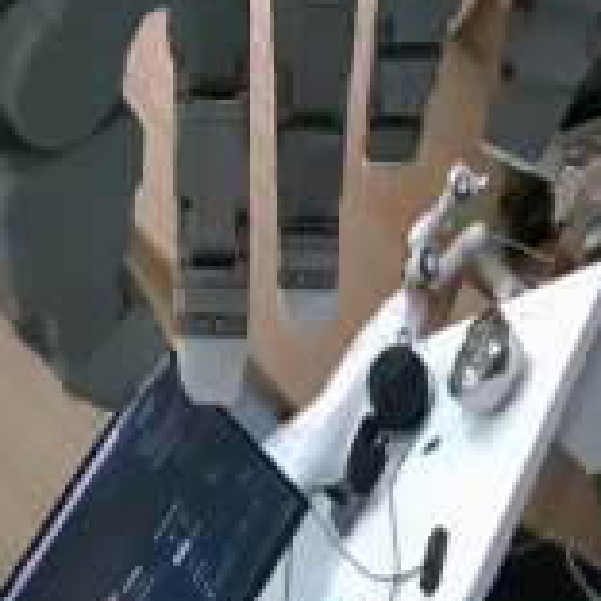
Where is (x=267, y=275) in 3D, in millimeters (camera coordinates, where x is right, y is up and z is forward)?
(-159, 91, 2546)

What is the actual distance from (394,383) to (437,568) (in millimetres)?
308

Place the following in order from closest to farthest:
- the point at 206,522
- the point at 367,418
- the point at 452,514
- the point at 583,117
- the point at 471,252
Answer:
the point at 452,514 < the point at 206,522 < the point at 367,418 < the point at 583,117 < the point at 471,252

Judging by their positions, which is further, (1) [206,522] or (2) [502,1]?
(2) [502,1]

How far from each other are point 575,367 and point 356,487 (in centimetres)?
40.5

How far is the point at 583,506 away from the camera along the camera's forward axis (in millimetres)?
1647

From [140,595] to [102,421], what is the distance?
1.747 m

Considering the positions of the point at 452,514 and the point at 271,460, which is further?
the point at 271,460

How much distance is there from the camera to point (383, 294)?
268.4cm

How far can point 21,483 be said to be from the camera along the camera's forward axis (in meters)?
2.335

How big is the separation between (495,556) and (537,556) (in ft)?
1.276

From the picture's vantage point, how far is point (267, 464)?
87.4cm

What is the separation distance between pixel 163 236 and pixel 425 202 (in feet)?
4.532

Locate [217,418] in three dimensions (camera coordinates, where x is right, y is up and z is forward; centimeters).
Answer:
(-13.9, -14.8, 88.4)

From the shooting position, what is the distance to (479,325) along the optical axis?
785mm

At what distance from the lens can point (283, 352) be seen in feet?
8.219

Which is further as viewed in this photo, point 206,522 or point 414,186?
point 414,186

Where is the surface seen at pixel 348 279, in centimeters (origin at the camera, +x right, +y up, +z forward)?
(23.8, 8.0, 264.7)

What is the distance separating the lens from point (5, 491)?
2.319 m

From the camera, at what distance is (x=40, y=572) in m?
0.829

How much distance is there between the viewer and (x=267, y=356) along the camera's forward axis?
248.4 cm

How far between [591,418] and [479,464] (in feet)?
0.460

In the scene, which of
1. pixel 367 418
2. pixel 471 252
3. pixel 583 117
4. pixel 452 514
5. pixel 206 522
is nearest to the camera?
pixel 452 514
